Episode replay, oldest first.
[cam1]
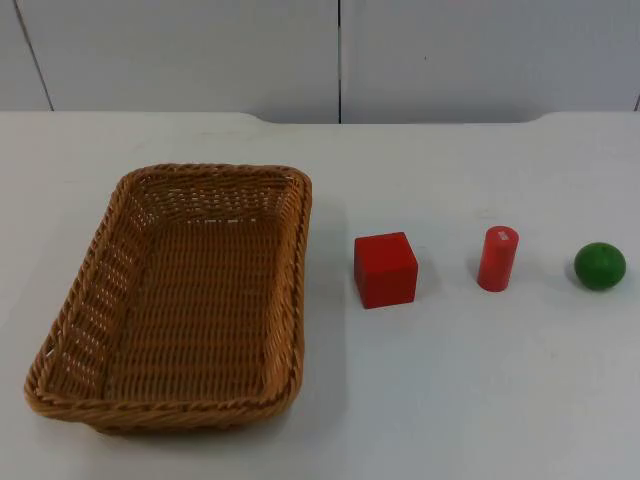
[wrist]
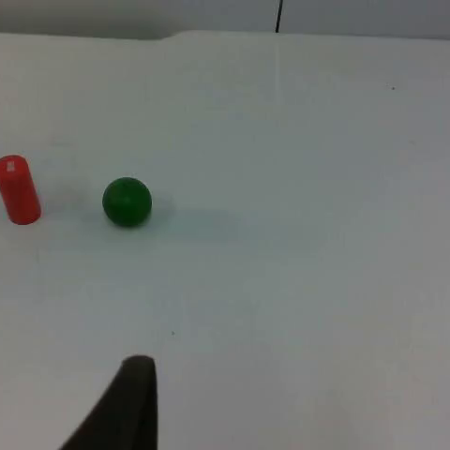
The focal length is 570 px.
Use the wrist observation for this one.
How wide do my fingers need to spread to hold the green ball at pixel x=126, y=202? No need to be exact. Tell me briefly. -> I'd put it at 4 centimeters.
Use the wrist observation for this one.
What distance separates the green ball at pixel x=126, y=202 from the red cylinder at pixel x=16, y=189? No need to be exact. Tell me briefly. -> Just about 9 centimeters.
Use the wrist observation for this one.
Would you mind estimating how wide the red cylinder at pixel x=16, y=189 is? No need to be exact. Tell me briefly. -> Roughly 3 centimeters.
